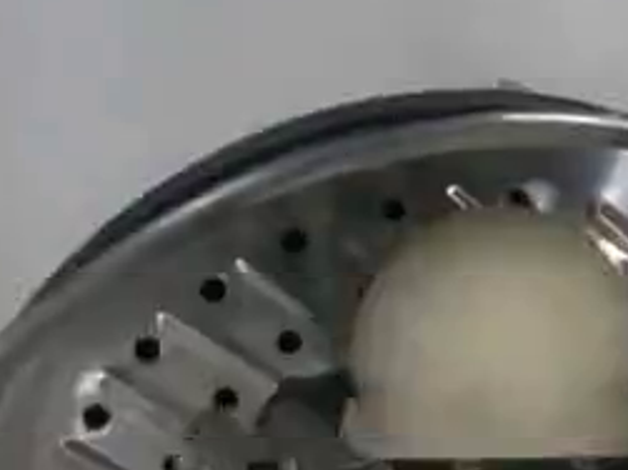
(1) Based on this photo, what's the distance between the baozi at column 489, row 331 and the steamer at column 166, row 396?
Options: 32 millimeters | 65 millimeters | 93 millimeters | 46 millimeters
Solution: 93 millimeters
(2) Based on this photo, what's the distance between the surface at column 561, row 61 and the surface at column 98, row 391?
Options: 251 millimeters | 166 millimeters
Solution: 251 millimeters
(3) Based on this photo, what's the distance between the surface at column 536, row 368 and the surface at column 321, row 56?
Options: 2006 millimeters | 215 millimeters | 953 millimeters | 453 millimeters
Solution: 215 millimeters
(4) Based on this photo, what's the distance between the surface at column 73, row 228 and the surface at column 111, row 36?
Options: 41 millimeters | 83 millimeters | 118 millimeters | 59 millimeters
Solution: 83 millimeters
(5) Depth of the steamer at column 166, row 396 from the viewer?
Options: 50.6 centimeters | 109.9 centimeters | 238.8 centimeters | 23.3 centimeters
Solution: 23.3 centimeters
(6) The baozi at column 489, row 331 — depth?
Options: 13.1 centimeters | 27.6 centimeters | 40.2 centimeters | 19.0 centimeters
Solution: 19.0 centimeters
